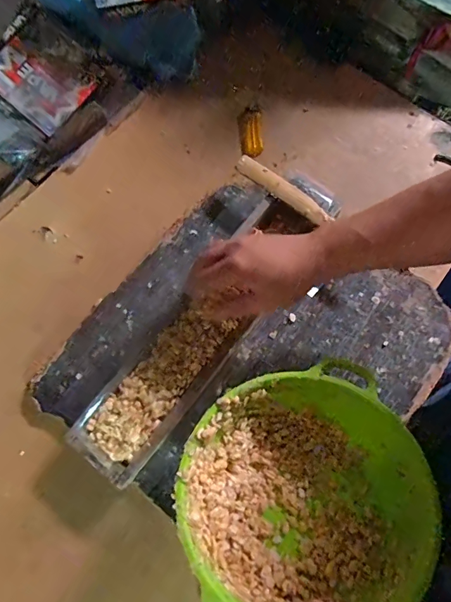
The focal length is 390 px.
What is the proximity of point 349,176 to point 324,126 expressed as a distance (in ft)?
0.276

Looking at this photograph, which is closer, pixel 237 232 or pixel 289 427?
pixel 289 427

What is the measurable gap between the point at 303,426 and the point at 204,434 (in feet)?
0.401

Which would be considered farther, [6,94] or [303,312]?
[6,94]

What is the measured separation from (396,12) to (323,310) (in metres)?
0.467

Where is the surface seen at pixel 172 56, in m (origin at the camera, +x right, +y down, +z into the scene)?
(-0.077, -0.356, 0.567)

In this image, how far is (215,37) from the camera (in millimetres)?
560

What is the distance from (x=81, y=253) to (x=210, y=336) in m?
0.234

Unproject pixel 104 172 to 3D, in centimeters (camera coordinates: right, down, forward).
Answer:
(-17.7, -18.8, 57.0)

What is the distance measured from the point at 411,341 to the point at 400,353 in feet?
0.073

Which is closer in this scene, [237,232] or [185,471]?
[185,471]

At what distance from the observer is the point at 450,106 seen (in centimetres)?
62.6

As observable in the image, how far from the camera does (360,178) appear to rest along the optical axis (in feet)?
1.889

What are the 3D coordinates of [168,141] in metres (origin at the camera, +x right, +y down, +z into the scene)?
(-0.087, -0.242, 0.593)

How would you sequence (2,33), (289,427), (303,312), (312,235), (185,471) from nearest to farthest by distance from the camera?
(185,471) < (312,235) < (289,427) < (303,312) < (2,33)

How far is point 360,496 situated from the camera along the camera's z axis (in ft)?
1.264

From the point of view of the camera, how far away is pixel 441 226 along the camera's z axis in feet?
1.134

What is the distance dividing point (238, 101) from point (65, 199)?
29.4 centimetres

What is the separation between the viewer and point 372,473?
0.395 meters

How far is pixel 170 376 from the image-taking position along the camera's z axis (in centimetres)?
44.5

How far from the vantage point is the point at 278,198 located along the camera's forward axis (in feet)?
1.654

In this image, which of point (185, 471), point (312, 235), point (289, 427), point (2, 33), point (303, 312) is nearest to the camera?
point (185, 471)

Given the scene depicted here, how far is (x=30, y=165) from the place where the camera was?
0.573 m
